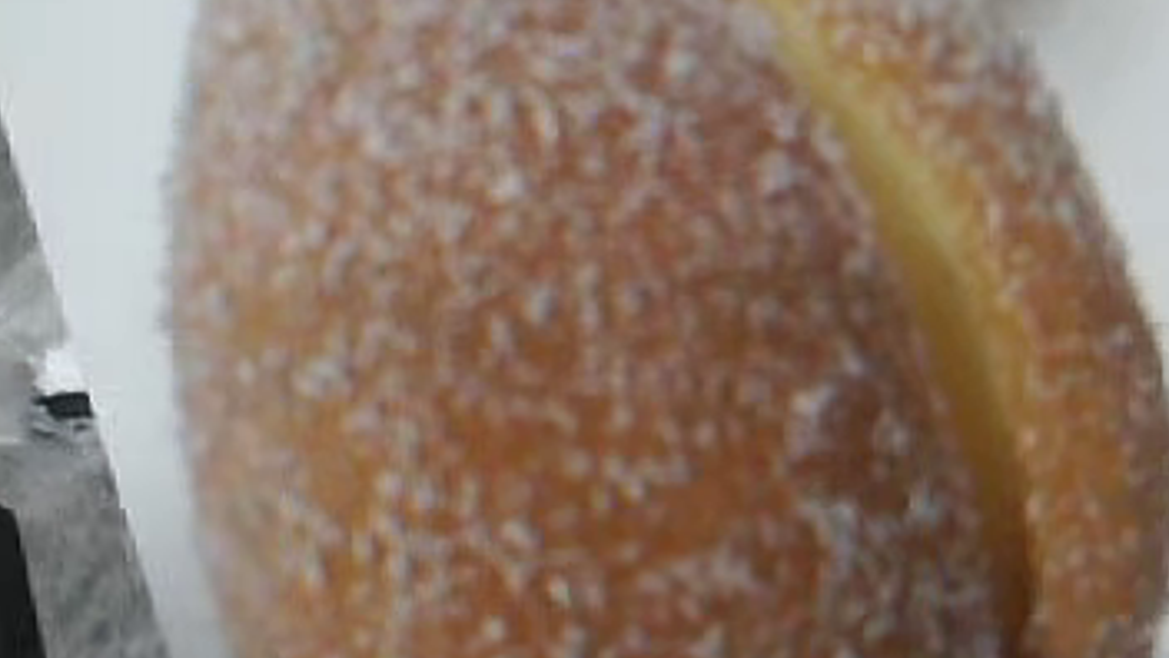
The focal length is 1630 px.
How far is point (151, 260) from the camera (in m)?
0.538
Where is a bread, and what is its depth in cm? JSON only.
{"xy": [685, 446], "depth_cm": 7.4}
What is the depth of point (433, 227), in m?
0.076
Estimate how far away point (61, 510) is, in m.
1.763
